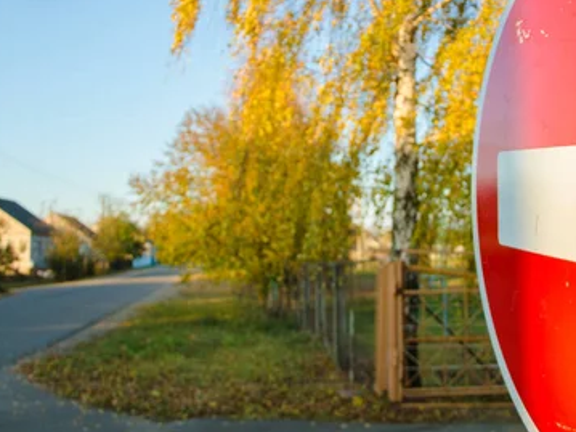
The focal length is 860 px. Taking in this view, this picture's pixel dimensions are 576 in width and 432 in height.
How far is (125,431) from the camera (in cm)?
796

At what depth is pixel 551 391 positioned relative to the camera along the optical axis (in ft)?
3.85

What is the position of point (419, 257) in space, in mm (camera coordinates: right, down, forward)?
(1557, 493, 10133)

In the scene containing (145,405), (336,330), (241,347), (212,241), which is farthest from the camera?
(212,241)

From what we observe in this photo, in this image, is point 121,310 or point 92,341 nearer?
point 92,341

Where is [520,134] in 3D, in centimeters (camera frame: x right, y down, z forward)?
(35, -12, 127)

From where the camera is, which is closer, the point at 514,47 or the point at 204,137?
the point at 514,47

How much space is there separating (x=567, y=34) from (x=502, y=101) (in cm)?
20

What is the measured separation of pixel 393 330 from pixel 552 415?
7.84 metres

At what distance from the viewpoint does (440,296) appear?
923cm

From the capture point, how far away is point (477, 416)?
8.50 meters

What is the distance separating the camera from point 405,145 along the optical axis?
924cm

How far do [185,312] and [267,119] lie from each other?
54.4 ft

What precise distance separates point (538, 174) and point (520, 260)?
134 mm

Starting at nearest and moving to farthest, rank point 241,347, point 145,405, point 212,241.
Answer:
1. point 145,405
2. point 241,347
3. point 212,241

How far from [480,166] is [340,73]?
23.9 feet

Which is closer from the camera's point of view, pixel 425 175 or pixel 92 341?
pixel 425 175

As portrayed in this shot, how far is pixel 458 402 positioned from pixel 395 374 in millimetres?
729

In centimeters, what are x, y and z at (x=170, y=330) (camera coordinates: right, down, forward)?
(-257, 250, 1907)

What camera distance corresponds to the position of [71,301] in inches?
1342

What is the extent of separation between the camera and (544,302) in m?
1.19

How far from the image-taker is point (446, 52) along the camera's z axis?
25.9 feet

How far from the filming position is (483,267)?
54.2 inches
